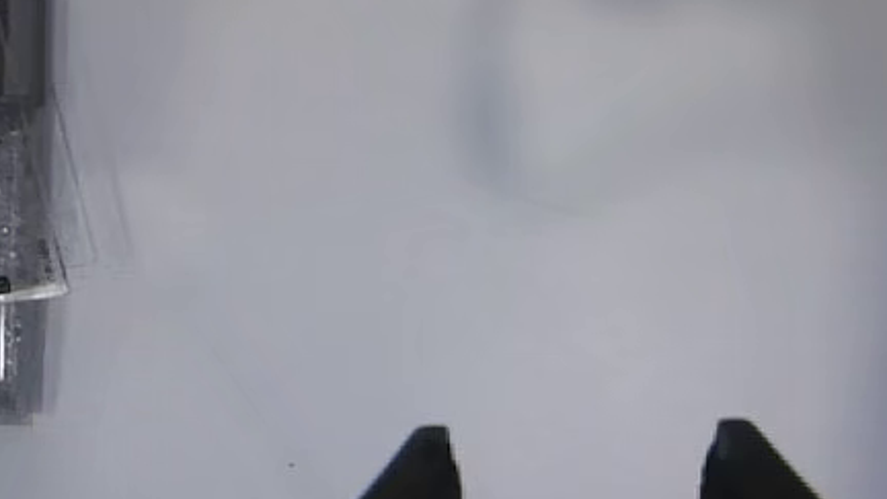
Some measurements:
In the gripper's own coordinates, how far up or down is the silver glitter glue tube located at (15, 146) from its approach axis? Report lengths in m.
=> down 0.022 m
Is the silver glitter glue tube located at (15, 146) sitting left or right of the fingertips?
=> left
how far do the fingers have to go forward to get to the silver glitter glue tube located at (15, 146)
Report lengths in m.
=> 0.179 m
